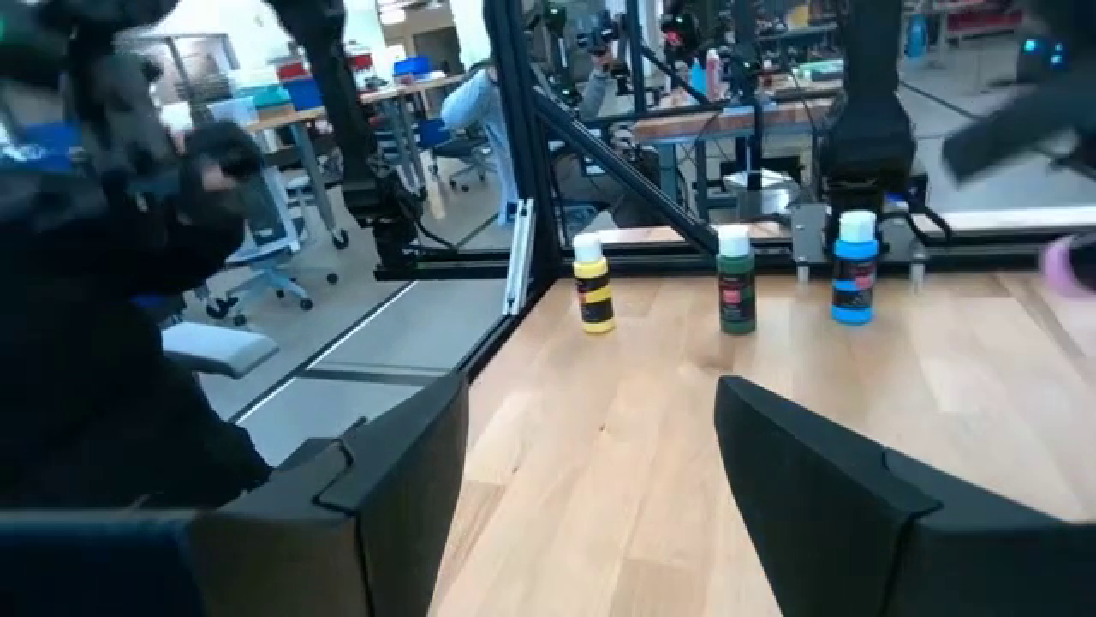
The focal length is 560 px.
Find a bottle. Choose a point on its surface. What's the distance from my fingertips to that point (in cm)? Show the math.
Where the fingertips would meet: at (599, 399), depth ≈ 10.9 cm
Bottle: at (858, 245), depth ≈ 48.2 cm
Ahead = object depth − fingertip depth = 48.2 − 10.9 = 37.3 cm
Right of the fingertips ≈ 26.2 cm
Down from the fingertips ≈ -6.9 cm
Distance = √(ahead² + right² + down²) = √(37.3² + 26.2² + (-6.9)²) = 46.1 cm
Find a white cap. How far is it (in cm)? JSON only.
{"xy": [732, 232], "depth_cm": 50.1}
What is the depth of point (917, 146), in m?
0.54
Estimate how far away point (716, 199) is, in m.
3.14
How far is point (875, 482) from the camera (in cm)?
6.6
